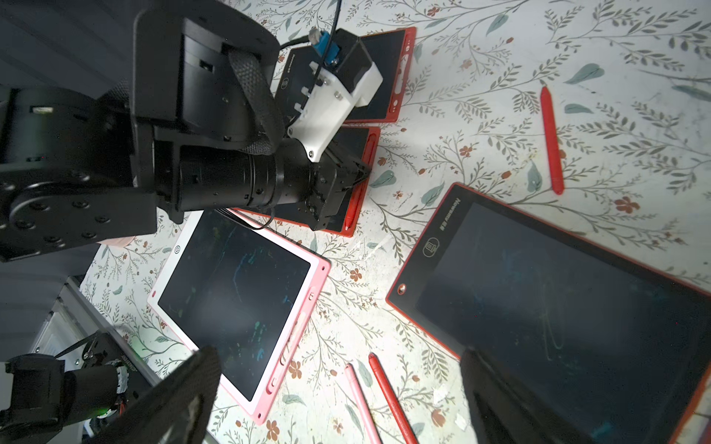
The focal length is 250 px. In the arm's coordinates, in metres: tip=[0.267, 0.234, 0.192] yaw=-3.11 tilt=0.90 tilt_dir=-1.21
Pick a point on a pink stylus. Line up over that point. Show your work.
Pink stylus: pixel (356, 390)
Where the gripper would land: (413, 337)
Gap right in the image ≈ -0.061 m
Gap up in the image ≈ -0.048 m
Image right, in the arm's axes = (cos(yaw), sin(yaw)) = (cos(-3.11), sin(-3.11)) = (-1.000, -0.032)
Image up, in the arm's axes = (-sin(yaw), cos(yaw)) = (0.032, -1.000)
Move = gap right × image right + gap up × image up = -0.061 × (-1.000, -0.032) + (-0.048) × (0.032, -1.000) = (0.059, 0.050) m
Target = tip + move = (0.267, 0.234) + (0.059, 0.050) = (0.326, 0.284) m
Distance to move = √(0.059² + 0.050²) = 0.077 m
Lined up already (within 0.02 m)? 0.077 ≥ 0.02, so no
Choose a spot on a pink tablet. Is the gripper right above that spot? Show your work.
Pink tablet: pixel (238, 285)
Where the gripper would land: (413, 337)
Gap right in the image ≈ -0.230 m
Gap up in the image ≈ 0.054 m
Image right, in the arm's axes = (cos(yaw), sin(yaw)) = (cos(-3.11), sin(-3.11)) = (-1.000, -0.032)
Image up, in the arm's axes = (-sin(yaw), cos(yaw)) = (0.032, -1.000)
Move = gap right × image right + gap up × image up = -0.230 × (-1.000, -0.032) + 0.054 × (0.032, -1.000) = (0.232, -0.047) m
Target = tip + move = (0.267, 0.234) + (0.232, -0.047) = (0.499, 0.187) m
Distance to move = √(0.232² + (-0.047)²) = 0.237 m
Lined up (within 0.02 m)? 0.237 ≥ 0.02, so no
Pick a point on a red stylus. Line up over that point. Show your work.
Red stylus: pixel (546, 104)
Where the gripper would land: (413, 337)
Gap right in the image ≈ 0.157 m
Gap up in the image ≈ 0.213 m
Image right, in the arm's axes = (cos(yaw), sin(yaw)) = (cos(-3.11), sin(-3.11)) = (-1.000, -0.032)
Image up, in the arm's axes = (-sin(yaw), cos(yaw)) = (0.032, -1.000)
Move = gap right × image right + gap up × image up = 0.157 × (-1.000, -0.032) + 0.213 × (0.032, -1.000) = (-0.150, -0.218) m
Target = tip + move = (0.267, 0.234) + (-0.150, -0.218) = (0.117, 0.016) m
Distance to move = √((-0.150)² + (-0.218)²) = 0.265 m
Lined up already (within 0.02 m)? 0.265 ≥ 0.02, so no
